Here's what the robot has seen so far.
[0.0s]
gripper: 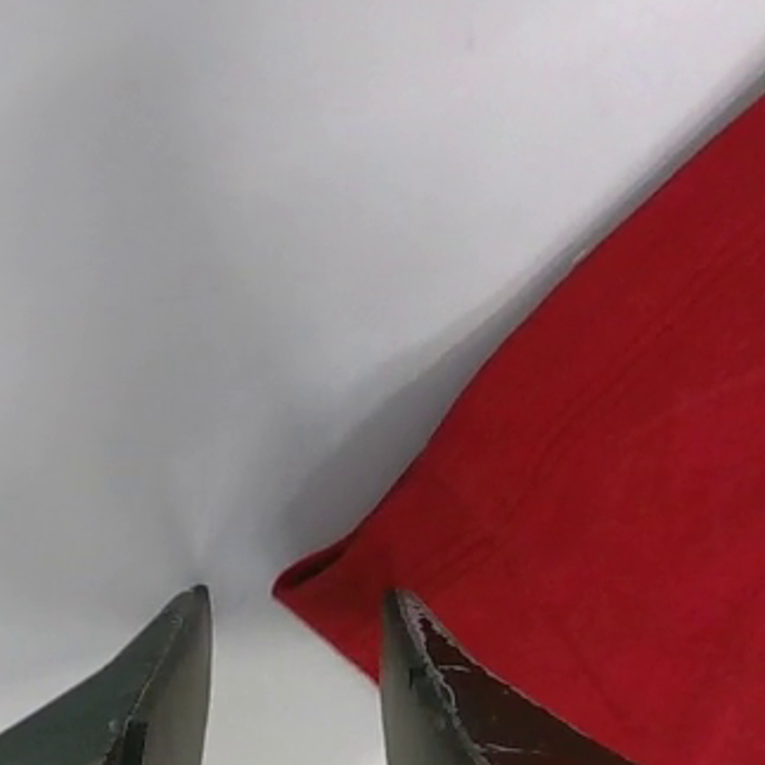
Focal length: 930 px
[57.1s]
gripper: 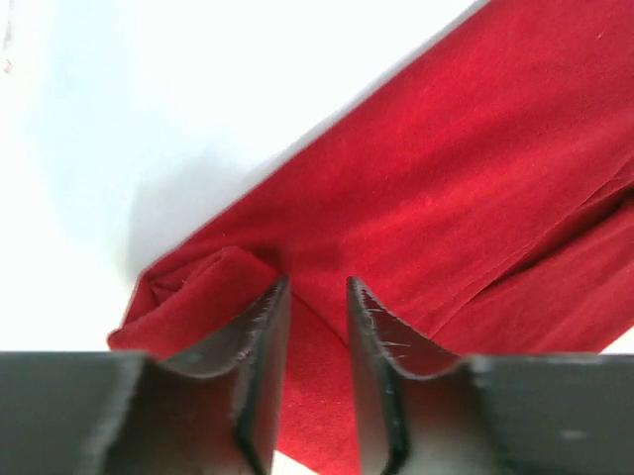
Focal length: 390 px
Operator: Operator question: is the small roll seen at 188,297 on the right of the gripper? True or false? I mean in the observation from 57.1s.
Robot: False
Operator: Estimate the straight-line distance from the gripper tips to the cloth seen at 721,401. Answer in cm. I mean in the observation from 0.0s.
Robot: 8.7
